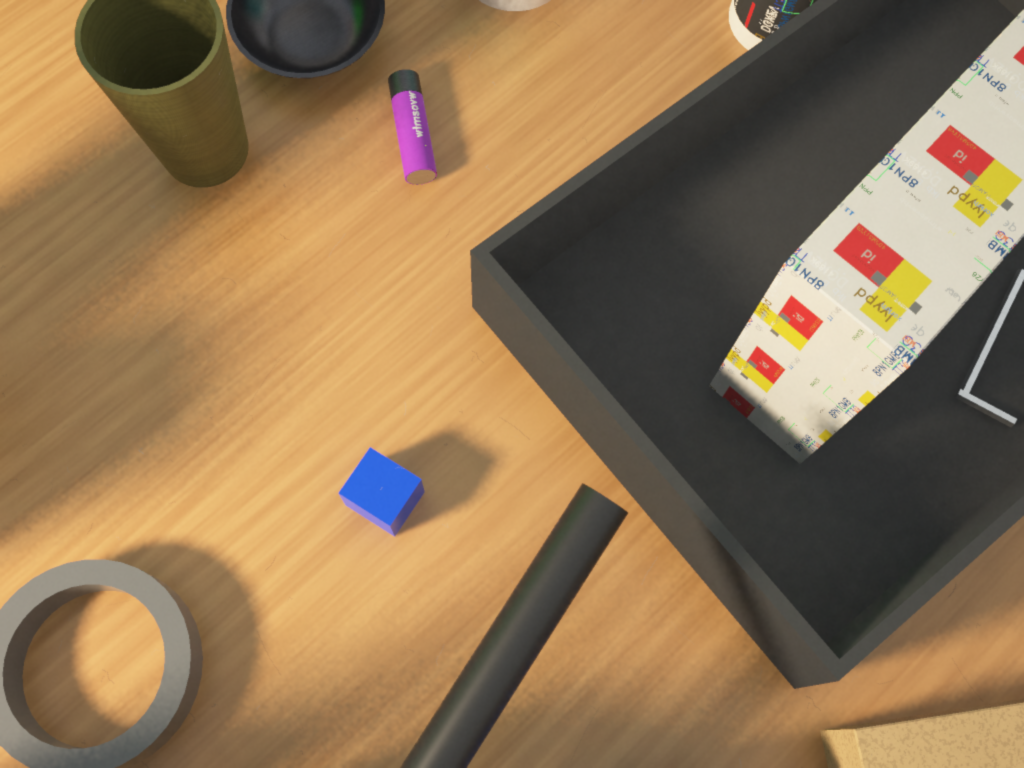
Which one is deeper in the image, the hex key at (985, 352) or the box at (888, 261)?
the hex key
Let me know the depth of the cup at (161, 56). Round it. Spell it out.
sixty centimetres
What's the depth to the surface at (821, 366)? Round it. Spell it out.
forty-nine centimetres
